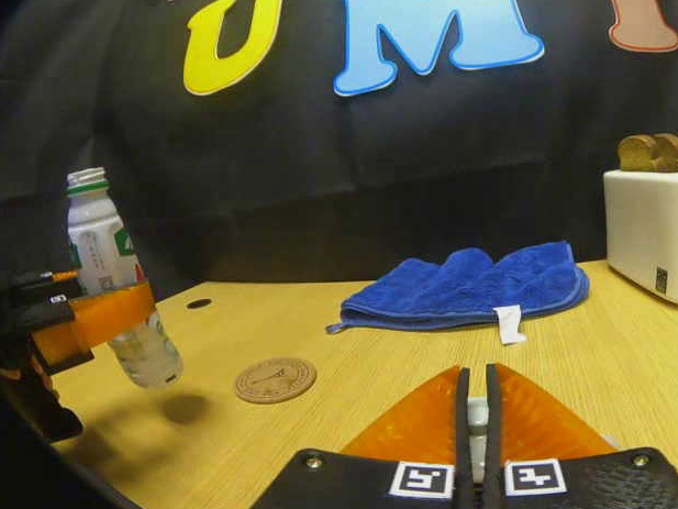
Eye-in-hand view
I'd like to know the distance between the round coaster at (x=275, y=380) and the spot at pixel (x=389, y=286). In cm, please. Answer absent if you can't see it.
23.2 cm
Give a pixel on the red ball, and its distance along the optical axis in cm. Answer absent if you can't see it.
absent
What is the true 3D distance from the spot at pixel (x=414, y=378) to the spot at pixel (x=374, y=78) (cm)?
57.3 cm
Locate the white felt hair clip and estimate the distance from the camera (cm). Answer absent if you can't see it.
absent
